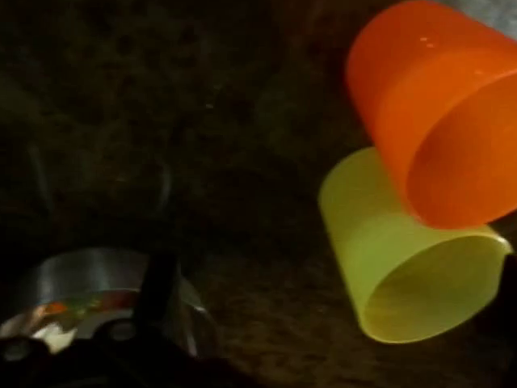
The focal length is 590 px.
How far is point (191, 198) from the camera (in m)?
0.317
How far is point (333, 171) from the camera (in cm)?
32.7
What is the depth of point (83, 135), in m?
0.275
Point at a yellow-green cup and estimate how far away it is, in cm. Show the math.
Pixel: (422, 271)
Edges: (320, 206), (474, 313)
Size in the image = sqrt((474 - 320)^2 + (313 - 206)^2) = 188 px
Real size: about 9.7 cm
Depth = focal length * real size / size in the image = 590 * 9.7 / 188 = 30.4 cm
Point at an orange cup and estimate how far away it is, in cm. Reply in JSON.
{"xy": [476, 111], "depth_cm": 27.0}
